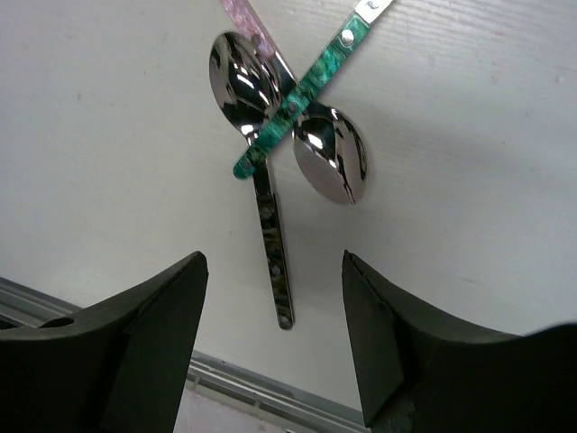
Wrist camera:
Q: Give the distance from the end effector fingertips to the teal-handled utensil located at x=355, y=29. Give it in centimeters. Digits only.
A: 12.8
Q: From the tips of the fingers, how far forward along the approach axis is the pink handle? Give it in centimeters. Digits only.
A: 13.1
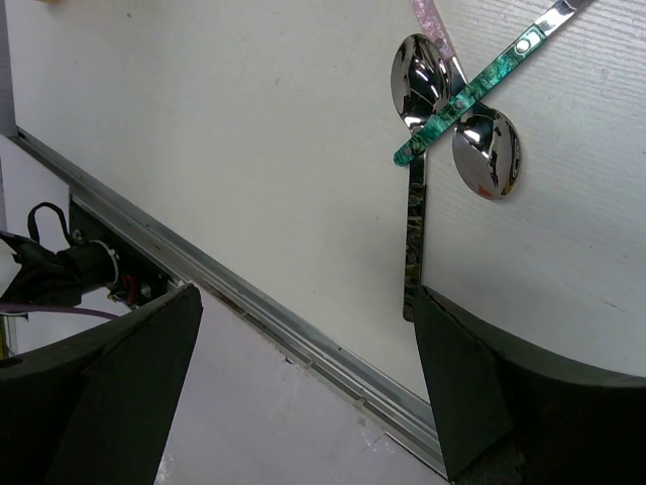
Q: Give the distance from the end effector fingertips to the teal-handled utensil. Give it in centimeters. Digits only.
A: 17.0
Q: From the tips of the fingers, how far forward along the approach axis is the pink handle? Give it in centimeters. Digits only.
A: 19.6
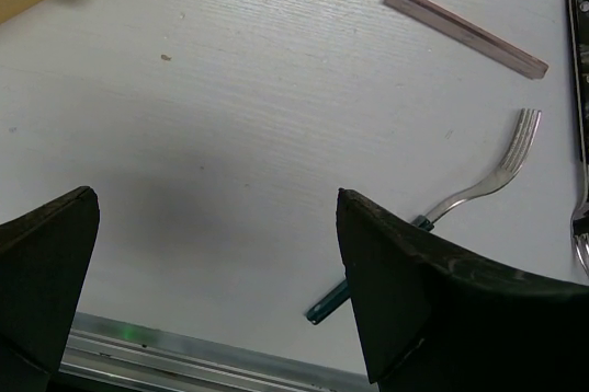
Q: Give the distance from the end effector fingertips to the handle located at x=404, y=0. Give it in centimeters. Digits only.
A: 20.0
